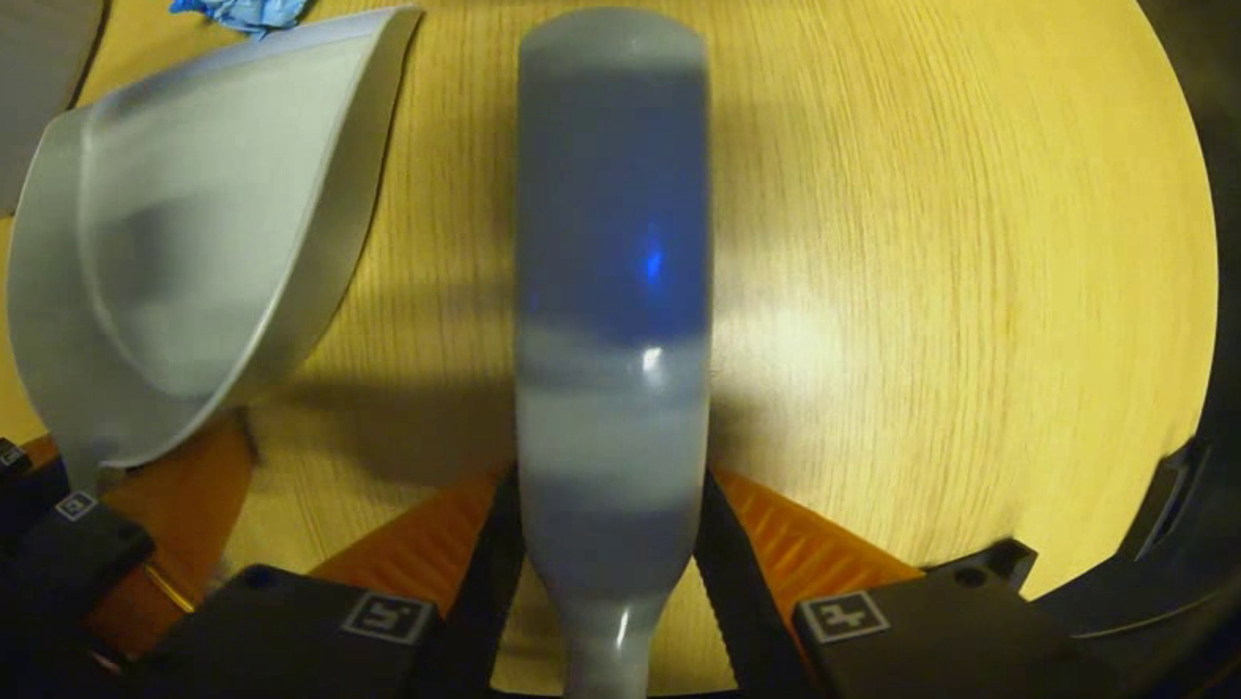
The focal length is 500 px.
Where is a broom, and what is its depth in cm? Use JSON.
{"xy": [614, 272], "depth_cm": 9.7}
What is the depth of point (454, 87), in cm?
13.2
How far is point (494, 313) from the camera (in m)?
0.14
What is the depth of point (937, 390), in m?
0.13
